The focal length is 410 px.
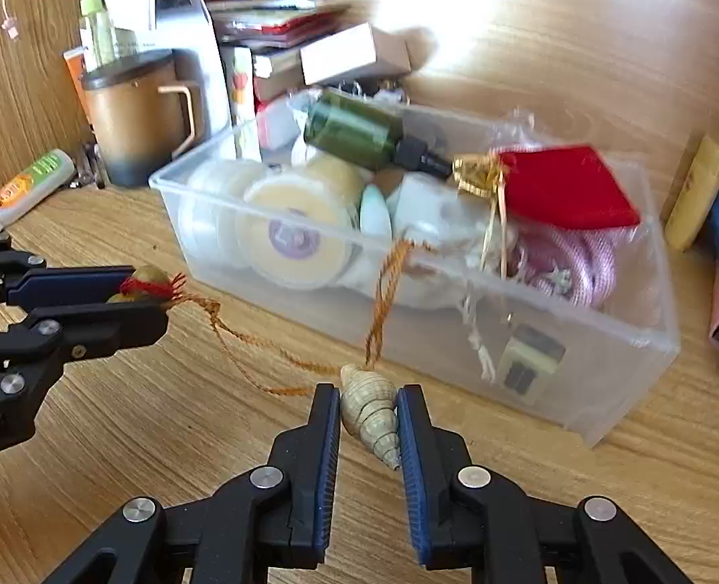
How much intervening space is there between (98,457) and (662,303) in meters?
0.257

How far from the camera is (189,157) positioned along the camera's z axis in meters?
0.216

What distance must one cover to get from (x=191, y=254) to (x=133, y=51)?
28.5 cm

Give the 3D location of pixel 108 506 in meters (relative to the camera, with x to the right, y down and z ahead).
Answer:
(-0.113, 0.096, 0.143)

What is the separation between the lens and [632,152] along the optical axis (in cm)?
29.4

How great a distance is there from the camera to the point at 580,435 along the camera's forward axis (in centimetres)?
17.2

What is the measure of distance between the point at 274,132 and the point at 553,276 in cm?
21.1

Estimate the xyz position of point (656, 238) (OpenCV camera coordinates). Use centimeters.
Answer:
(13.9, -2.6, 15.7)

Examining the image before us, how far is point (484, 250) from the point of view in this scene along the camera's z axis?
0.183 m

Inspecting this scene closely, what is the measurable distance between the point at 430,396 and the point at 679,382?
157 mm

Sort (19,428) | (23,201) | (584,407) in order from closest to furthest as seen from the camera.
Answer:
(19,428)
(584,407)
(23,201)

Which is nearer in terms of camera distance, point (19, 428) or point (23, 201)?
point (19, 428)

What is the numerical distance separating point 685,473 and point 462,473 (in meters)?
0.172

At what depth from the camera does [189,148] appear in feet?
1.157

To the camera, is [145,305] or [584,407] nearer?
[145,305]

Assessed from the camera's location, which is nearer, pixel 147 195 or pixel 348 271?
pixel 348 271

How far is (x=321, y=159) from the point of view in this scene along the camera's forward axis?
0.245 meters

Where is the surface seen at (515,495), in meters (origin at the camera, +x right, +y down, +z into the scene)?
(0.030, 0.040, 0.070)

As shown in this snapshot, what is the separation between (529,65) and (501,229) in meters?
0.218

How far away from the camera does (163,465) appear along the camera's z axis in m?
0.161

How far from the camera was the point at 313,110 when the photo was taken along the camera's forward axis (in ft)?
0.781

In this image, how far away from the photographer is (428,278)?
152mm

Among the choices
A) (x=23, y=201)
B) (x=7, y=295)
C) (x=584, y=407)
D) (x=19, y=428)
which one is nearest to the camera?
(x=19, y=428)
